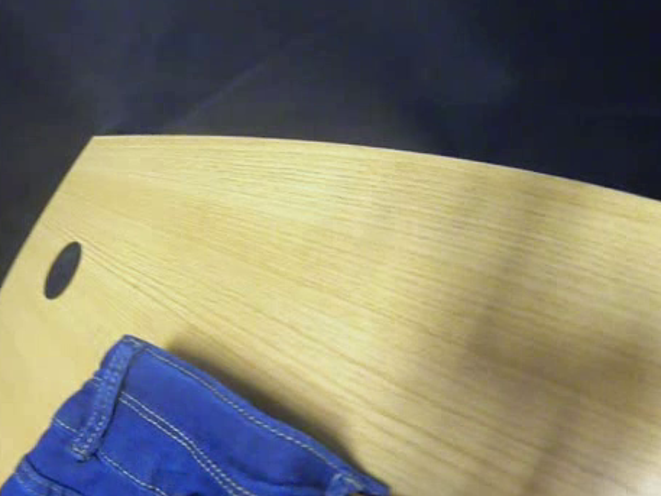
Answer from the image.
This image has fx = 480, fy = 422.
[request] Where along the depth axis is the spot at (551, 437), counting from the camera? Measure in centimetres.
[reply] Somewhere near 11.8 cm.
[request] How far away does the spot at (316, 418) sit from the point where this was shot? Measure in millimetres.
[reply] I'd say 160 mm.
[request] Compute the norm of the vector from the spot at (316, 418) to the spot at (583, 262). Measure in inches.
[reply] Close to 4.6 in.
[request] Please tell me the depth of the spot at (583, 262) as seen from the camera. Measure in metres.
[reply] Estimated at 0.143 m.
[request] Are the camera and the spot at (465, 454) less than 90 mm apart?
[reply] No.
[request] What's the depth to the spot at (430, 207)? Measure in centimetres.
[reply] Depth: 18.8 cm.
